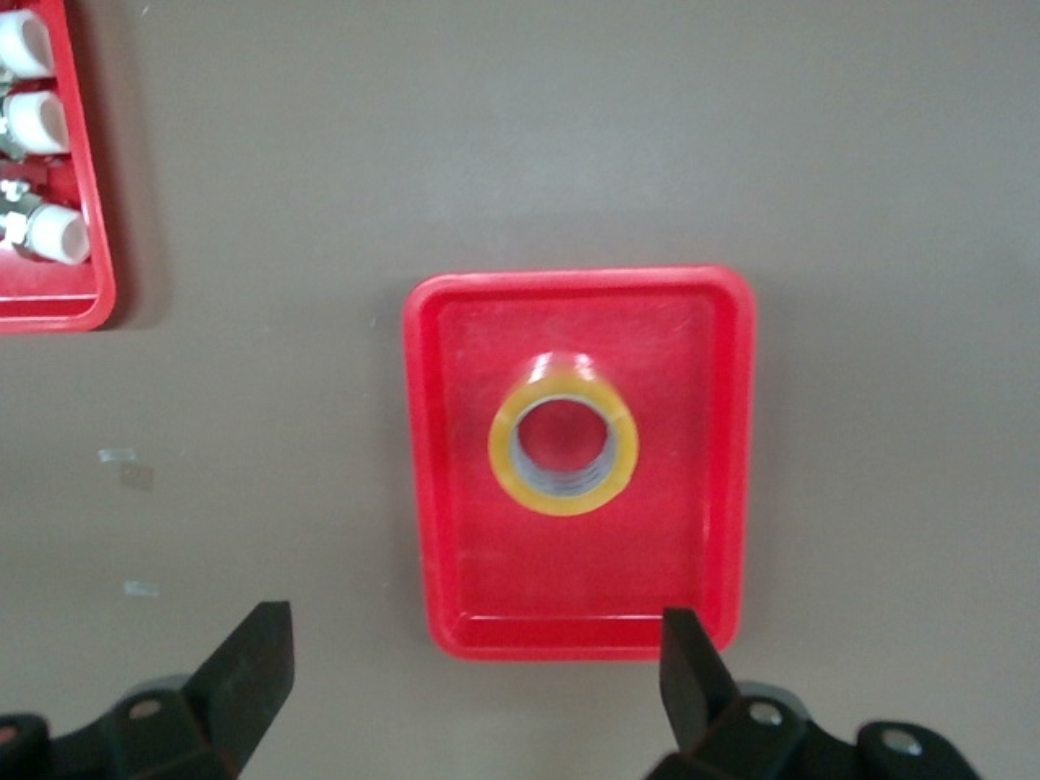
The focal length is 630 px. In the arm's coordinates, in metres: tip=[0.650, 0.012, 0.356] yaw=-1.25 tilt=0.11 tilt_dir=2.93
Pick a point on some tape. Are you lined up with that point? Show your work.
Tape: pixel (564, 452)
Going straight down, the gripper lands at: (527, 387)
Error right in the image ~ 0.029 m
Error up in the image ~ -0.066 m
Image right, in the arm's axes = (cos(yaw), sin(yaw)) = (cos(-1.25), sin(-1.25)) = (0.315, -0.949)
Image up, in the arm's axes = (-sin(yaw), cos(yaw)) = (0.949, 0.315)
Move = error right * image right + error up * image up = 0.029 * (0.315, -0.949) + (-0.066) * (0.949, 0.315) = (-0.053, -0.048) m
New position = tip + move = (0.650, 0.012) + (-0.053, -0.048) = (0.597, -0.036) m
Distance to move = sqrt((-0.053)**2 + (-0.048)**2) = 0.072 m
Lined up (within 0.02 m)? 0.072 >= 0.02, so no
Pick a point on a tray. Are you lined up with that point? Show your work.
Tray: pixel (449, 538)
Going straight down, the gripper lands at: (527, 387)
Error right in the image ~ -0.070 m
Error up in the image ~ -0.142 m
Image right, in the arm's axes = (cos(yaw), sin(yaw)) = (cos(-1.25), sin(-1.25)) = (0.315, -0.949)
Image up, in the arm's axes = (-sin(yaw), cos(yaw)) = (0.949, 0.315)
Move = error right * image right + error up * image up = -0.070 * (0.315, -0.949) + (-0.142) * (0.949, 0.315) = (-0.157, 0.022) m
New position = tip + move = (0.650, 0.012) + (-0.157, 0.022) = (0.493, 0.034) m
Distance to move = sqrt((-0.157)**2 + 0.022**2) = 0.159 m
Lined up (within 0.02 m)? 0.159 >= 0.02, so no
